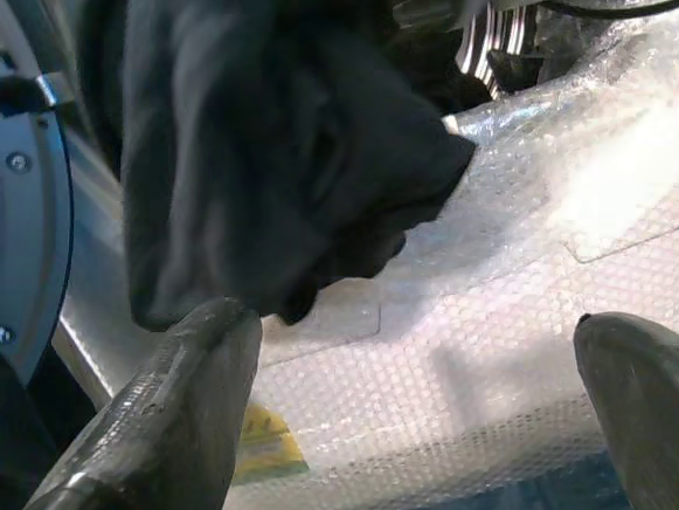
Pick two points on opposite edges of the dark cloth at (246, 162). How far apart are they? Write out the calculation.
Physical size ≈ 12.6 cm
Edges: (122, 162), (468, 162)
Size in the image = 468 − 122 = 346 px
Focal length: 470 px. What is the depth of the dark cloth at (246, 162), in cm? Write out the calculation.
Distance from the camera = focal length × physical size ÷ size in the image = 470 × 12.6 ÷ 346 = 17.1 cm
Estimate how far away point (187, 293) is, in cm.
17.5
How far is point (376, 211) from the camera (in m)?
0.185
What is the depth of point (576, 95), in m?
0.294
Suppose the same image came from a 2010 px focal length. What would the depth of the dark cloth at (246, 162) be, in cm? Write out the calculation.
Distance from the camera = focal length × physical size ÷ size in the image = 2010 × 12.6 ÷ 346 = 73.2 cm
